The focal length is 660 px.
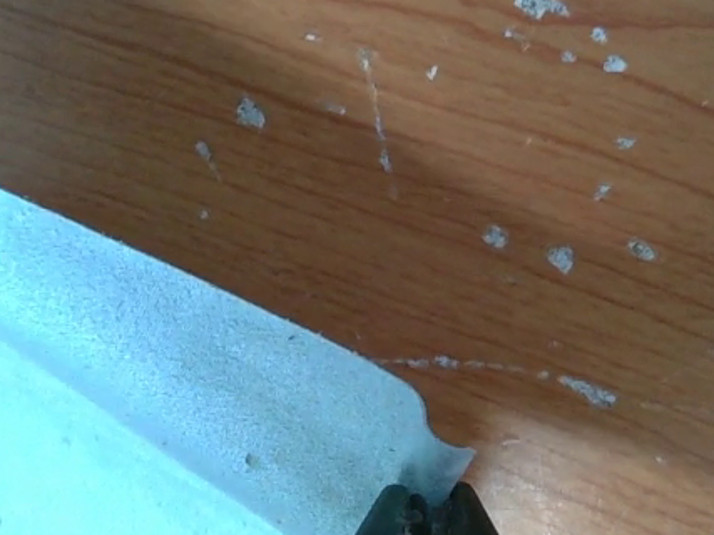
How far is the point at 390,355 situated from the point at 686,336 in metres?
0.054

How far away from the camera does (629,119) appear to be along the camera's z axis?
4.20 inches

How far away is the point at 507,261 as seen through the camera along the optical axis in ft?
0.382

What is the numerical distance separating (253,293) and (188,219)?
2.0 cm

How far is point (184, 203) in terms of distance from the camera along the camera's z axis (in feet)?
0.443

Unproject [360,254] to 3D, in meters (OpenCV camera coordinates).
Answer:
(0.001, -0.002, 0.125)

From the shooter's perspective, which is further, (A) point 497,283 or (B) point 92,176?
(B) point 92,176

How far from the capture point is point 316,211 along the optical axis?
127 mm

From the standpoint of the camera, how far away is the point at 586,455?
117 millimetres

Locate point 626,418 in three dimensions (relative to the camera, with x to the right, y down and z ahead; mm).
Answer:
(49, 27, 114)

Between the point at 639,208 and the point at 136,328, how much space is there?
3.77 inches

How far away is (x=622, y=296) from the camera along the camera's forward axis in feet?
0.364

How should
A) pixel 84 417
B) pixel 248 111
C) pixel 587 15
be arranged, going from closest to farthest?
pixel 587 15, pixel 248 111, pixel 84 417

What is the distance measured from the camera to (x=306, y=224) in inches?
5.02

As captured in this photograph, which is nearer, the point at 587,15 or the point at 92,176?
the point at 587,15

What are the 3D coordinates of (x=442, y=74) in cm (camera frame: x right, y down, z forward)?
(1.5, -3.4, 11.5)

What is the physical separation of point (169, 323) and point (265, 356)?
0.066 ft

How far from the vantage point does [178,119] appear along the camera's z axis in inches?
5.23

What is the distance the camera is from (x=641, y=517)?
0.115 meters

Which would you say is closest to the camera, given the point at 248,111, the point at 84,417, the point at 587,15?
the point at 587,15

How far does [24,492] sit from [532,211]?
0.133 m

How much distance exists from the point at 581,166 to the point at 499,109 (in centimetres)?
1.7
